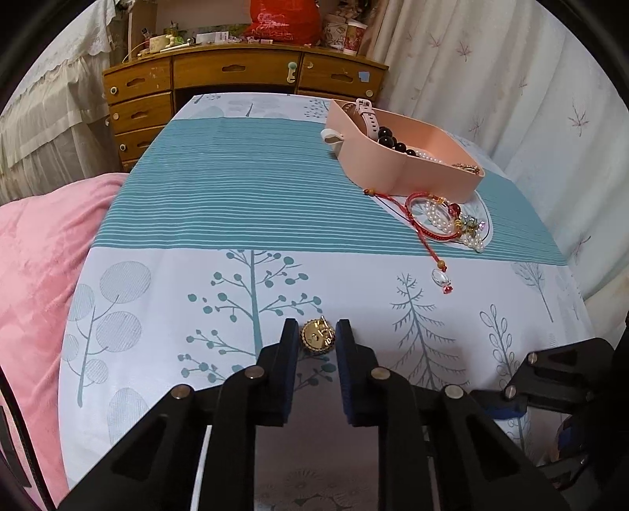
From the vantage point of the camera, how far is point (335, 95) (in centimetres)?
79.6

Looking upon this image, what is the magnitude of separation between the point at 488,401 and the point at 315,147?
277mm

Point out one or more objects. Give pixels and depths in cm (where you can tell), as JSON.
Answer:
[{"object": "round gold brooch", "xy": [317, 337], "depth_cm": 12.7}, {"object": "pink blanket", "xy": [35, 256]}, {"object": "red cord bracelet", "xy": [431, 220]}, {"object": "pink tray", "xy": [417, 162], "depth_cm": 18.8}, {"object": "pink watch", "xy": [364, 114], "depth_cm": 21.6}]

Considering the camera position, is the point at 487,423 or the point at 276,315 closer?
the point at 487,423

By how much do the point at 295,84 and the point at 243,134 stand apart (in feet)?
2.413

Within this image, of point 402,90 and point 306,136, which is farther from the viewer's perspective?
point 402,90

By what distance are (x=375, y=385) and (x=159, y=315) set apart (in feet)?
0.397

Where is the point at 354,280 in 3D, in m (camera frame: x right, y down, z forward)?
(0.027, 0.009, 0.158)

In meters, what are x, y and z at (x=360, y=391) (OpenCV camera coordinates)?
(0.016, 0.043, 0.075)

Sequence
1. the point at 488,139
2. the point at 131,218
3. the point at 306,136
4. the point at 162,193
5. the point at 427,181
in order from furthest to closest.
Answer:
the point at 488,139
the point at 306,136
the point at 427,181
the point at 162,193
the point at 131,218

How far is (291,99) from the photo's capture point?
1.141 ft

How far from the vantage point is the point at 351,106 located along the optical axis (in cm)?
25.1

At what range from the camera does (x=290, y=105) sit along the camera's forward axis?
327mm

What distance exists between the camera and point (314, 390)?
114 millimetres

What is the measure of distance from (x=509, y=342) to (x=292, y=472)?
0.192 metres

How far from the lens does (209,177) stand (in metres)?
0.193

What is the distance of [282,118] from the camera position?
0.948 ft

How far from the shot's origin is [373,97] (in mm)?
810
